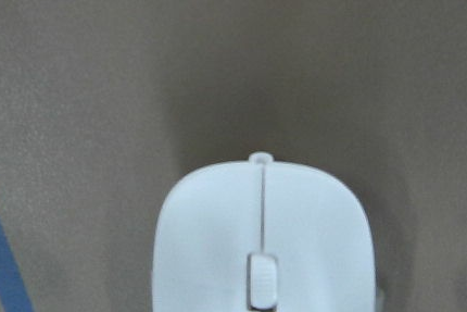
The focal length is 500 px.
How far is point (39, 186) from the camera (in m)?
0.15
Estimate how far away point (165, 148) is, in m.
0.14
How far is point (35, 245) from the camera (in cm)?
15.7
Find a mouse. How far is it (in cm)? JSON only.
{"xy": [264, 256], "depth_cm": 12.6}
